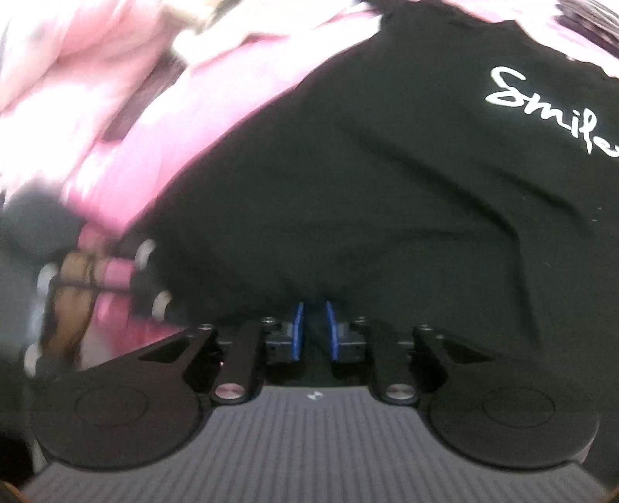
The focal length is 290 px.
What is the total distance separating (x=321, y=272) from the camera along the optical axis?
0.15 metres

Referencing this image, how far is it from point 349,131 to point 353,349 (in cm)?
15.7

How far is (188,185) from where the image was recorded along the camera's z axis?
0.640ft

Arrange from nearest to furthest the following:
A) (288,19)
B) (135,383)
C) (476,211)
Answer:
(135,383) < (476,211) < (288,19)

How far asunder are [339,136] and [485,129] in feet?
0.37

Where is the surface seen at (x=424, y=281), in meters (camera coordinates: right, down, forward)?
(0.056, 0.012, 0.140)

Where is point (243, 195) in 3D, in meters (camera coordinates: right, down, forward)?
(-0.048, -0.042, 0.186)

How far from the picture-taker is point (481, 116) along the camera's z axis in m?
0.18

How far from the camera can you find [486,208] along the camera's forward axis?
0.490 feet

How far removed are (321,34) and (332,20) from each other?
0.04 meters

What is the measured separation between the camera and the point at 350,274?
0.15 m

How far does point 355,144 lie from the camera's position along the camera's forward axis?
188 millimetres

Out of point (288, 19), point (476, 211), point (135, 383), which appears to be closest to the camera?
point (135, 383)

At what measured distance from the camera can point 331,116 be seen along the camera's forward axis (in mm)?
199

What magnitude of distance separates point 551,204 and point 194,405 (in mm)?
209

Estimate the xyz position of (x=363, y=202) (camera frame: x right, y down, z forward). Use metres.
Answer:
(0.028, -0.033, 0.165)

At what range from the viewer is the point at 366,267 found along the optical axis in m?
0.15

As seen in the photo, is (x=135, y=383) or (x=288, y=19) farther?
(x=288, y=19)

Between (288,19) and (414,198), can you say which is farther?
(288,19)

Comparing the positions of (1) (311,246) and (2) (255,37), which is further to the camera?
(2) (255,37)

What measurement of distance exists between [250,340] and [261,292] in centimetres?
6.8

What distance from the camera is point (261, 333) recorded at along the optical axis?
3.60 inches

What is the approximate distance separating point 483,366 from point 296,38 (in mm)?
390
